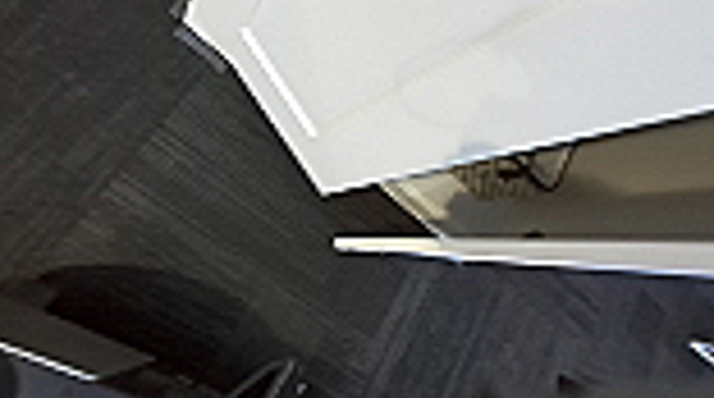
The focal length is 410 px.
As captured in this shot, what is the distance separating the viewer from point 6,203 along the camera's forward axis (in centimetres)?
58.7

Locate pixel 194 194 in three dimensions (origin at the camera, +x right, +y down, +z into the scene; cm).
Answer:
(-28.6, -0.8, 71.6)

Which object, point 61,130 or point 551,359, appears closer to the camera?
point 61,130

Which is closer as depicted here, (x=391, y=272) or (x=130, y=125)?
(x=130, y=125)

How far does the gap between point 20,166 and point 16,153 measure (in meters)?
0.021

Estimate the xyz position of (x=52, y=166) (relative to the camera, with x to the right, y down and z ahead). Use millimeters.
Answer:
(-468, -49, 617)

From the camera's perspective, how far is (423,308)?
0.933 metres

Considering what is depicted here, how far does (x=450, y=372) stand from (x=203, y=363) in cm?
56.3

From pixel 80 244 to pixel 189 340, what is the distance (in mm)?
236

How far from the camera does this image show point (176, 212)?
2.295 ft

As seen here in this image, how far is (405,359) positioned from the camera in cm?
89.9

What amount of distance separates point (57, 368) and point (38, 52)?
48.8cm

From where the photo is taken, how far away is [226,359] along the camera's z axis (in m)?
0.719

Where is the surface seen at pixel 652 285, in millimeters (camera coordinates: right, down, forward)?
(999, 295, 1398)

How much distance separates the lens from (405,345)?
902mm

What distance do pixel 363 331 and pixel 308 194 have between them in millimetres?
311

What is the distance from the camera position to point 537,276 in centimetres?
112.6

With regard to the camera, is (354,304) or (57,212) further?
(354,304)

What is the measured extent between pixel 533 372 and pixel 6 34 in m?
1.310

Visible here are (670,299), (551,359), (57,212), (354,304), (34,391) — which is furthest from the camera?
(670,299)

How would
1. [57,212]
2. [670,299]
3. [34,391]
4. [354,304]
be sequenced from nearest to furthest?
[34,391] → [57,212] → [354,304] → [670,299]

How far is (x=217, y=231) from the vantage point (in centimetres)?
73.1

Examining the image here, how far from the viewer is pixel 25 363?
1.272 ft
